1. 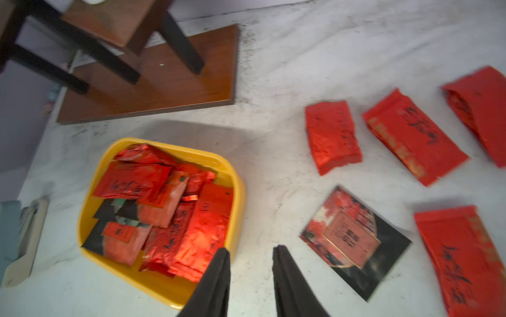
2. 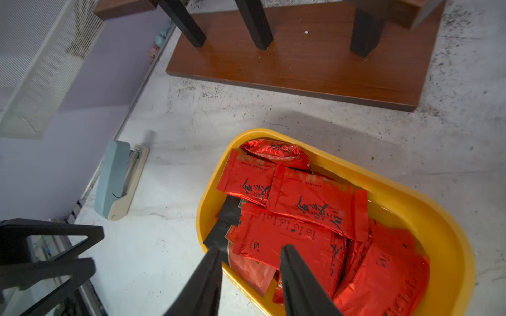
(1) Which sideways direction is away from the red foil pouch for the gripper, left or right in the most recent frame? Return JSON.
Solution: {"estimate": "left"}
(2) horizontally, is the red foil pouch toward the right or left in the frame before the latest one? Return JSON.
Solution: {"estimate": "left"}
